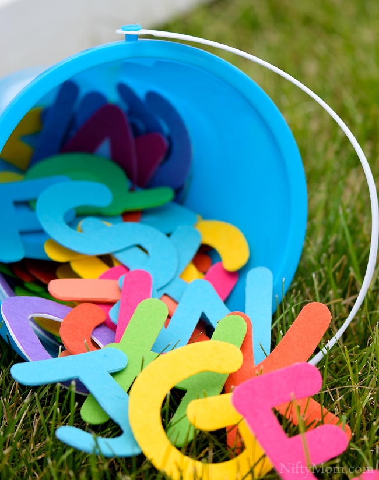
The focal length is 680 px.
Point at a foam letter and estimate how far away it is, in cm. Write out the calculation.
Location: (97, 386)
Opposite edges: (56, 359), (137, 454)
Apparent span = sqrt((137 - 56)**2 + (454 - 359)**2) = 125 px
True span ~ 4.2 cm
Distance from the camera = focal length * true span / apparent span = 680 * 4.2 / 125 = 22.8 cm
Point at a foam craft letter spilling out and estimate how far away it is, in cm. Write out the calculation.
Location: (102, 176)
Opposite edges: (41, 161), (164, 203)
Apparent span = sqrt((164 - 41)**2 + (203 - 161)**2) = 130 px
True span ~ 6.3 cm
Distance from the camera = focal length * true span / apparent span = 680 * 6.3 / 130 = 33.0 cm
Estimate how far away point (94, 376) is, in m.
0.234
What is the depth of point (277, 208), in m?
0.292
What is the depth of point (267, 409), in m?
0.212
